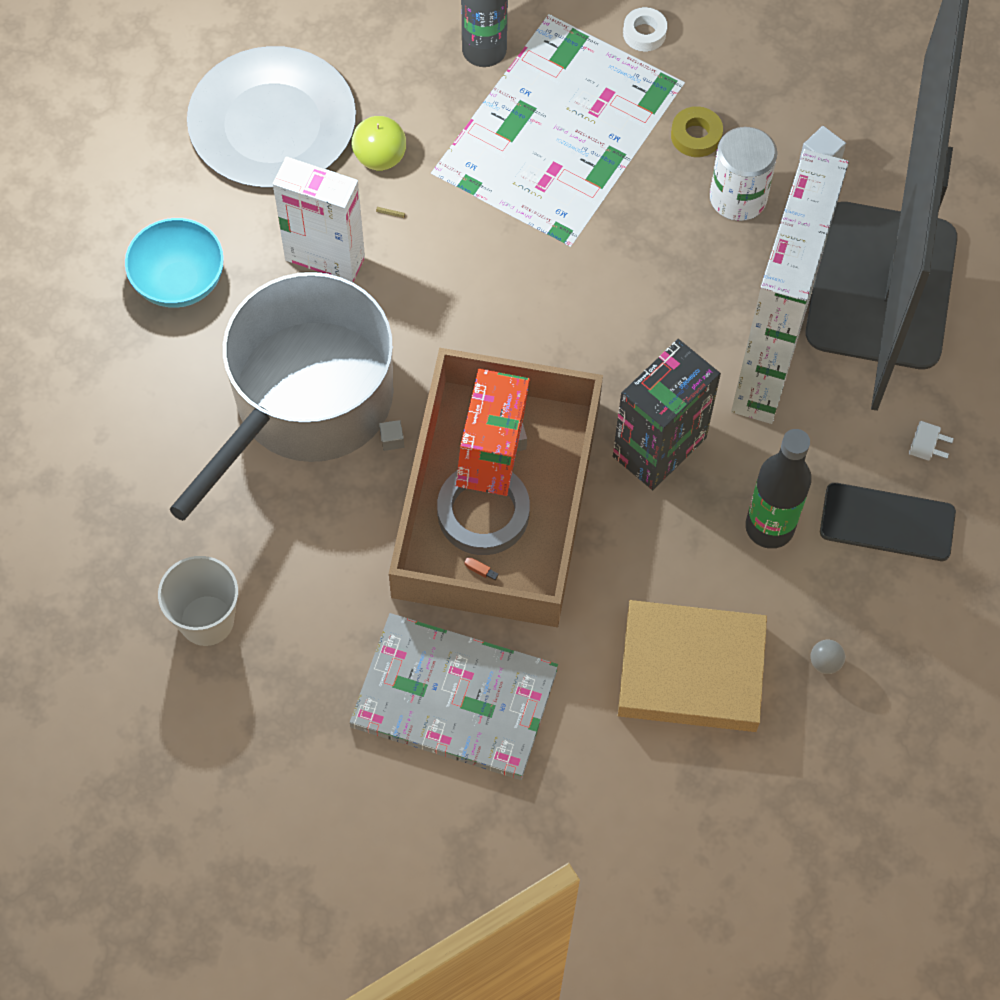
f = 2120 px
Looking through the camera, the book at x=454, y=696 is about 2.43 m away.
The can at x=743, y=173 lies at roughly 2.62 m from the camera.
The camera is separated from the point at x=397, y=719 by 2.42 m.
The range from the camera to the point at x=197, y=599 is 2.49 m.
Between the book at x=454, y=696 and the block at x=391, y=435, the distance is 0.34 m.
The distance from the camera to the block at x=391, y=435 is 2.56 m.
The direct distance between the plate at x=270, y=113 and the can at x=743, y=173 works out to 0.63 m.
The point at x=397, y=719 and the point at x=324, y=95 sit about 0.87 m from each other.
